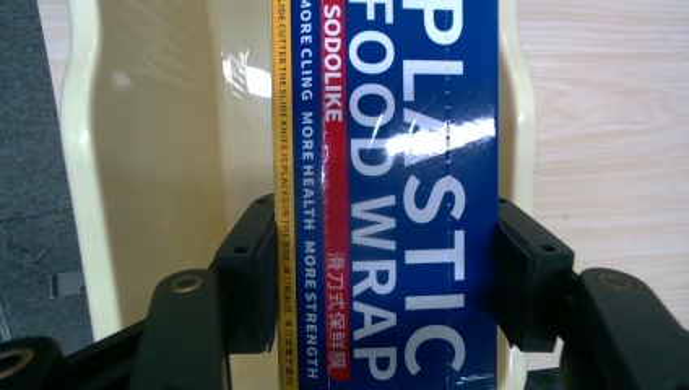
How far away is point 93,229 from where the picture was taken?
11.9 cm

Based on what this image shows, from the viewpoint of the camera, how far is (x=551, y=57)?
29.0 cm

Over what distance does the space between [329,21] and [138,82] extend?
0.367 feet

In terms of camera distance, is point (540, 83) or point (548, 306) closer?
point (548, 306)

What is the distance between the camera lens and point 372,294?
8.0 centimetres

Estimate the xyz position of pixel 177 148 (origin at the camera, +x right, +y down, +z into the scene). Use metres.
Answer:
(-0.089, -0.025, 0.187)

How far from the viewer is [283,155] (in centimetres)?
8.0

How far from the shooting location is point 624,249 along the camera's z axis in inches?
13.07

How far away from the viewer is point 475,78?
8.0 cm

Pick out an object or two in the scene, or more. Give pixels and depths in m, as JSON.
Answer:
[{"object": "box", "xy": [407, 202], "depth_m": 0.080}]

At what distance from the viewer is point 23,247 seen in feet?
2.92

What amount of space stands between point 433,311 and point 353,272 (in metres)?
0.02

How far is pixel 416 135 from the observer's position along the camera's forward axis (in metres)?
0.08

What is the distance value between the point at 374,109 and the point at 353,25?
1.9 cm

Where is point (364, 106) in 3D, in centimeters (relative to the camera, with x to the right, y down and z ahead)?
(0.4, -2.0, 7.9)

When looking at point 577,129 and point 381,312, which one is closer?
point 381,312

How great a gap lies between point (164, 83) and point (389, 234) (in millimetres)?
152

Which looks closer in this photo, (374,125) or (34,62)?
(374,125)
